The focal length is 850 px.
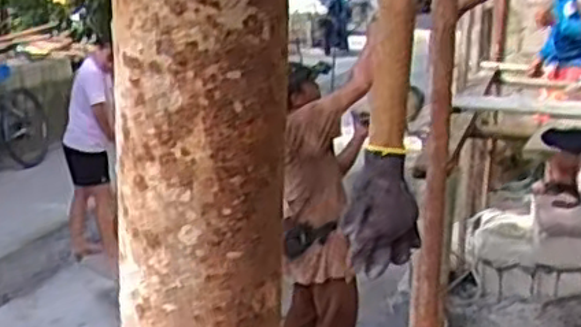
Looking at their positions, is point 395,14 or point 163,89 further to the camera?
point 395,14

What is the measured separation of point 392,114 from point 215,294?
33.17 inches

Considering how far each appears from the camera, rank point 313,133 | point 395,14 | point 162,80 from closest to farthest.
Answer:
point 162,80 → point 395,14 → point 313,133

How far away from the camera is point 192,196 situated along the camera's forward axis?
21.9cm

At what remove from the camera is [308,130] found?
2.792 metres

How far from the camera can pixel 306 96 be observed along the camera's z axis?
283.0 cm

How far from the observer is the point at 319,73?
2.794 meters

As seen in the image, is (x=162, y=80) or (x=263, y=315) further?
(x=263, y=315)

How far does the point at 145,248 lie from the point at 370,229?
0.871 metres

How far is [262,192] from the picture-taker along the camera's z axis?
0.227 m

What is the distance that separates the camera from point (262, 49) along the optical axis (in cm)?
21.9

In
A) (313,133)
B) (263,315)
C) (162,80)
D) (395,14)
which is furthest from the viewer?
(313,133)

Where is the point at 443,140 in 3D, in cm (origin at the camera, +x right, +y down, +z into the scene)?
(31.9, -4.9, 180.7)

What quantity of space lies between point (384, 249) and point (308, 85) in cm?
172.8

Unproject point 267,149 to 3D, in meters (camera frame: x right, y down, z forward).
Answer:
(-0.006, -0.004, 0.227)

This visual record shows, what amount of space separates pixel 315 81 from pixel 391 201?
1719mm

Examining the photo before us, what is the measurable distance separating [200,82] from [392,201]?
2.869ft

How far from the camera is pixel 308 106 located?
2.792m

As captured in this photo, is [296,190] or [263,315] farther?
[296,190]

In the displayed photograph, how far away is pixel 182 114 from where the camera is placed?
8.42 inches

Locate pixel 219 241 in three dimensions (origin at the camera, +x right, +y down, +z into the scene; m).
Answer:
(-0.018, 0.020, 0.222)

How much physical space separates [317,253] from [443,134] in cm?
119.3

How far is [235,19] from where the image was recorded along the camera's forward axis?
0.697ft
